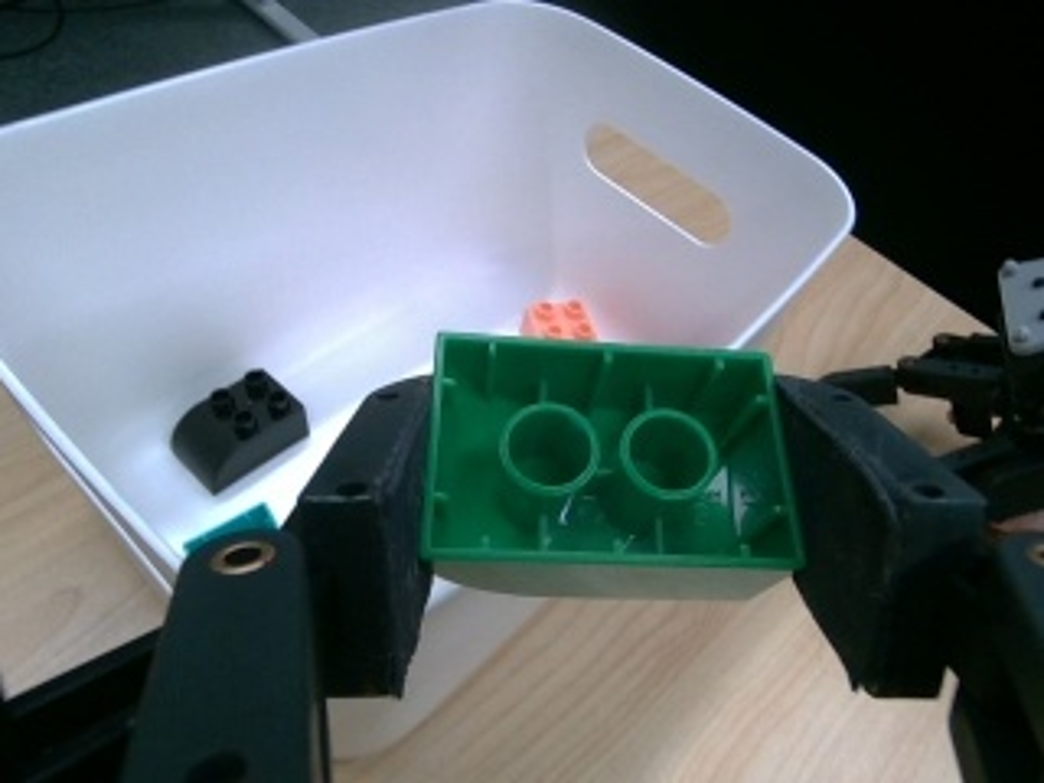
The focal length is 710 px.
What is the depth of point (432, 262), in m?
0.37
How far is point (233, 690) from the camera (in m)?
0.05
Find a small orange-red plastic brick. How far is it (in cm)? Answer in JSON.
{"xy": [556, 318], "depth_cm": 36.4}
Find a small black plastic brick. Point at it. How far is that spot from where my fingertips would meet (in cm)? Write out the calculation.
Where the fingertips would meet: pixel (596, 439), depth ≈ 11.4 cm
Small black plastic brick: pixel (249, 422), depth ≈ 28.5 cm
Forward = object depth − fingertip depth = 28.5 − 11.4 = 17.1 cm
Right of the fingertips ≈ -12.5 cm
Down from the fingertips ≈ 0.5 cm
Distance = √(forward² + right² + down²) = √(17.1² + (-12.5)² + 0.5²) = 21.2 cm
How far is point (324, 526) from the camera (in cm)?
7.0
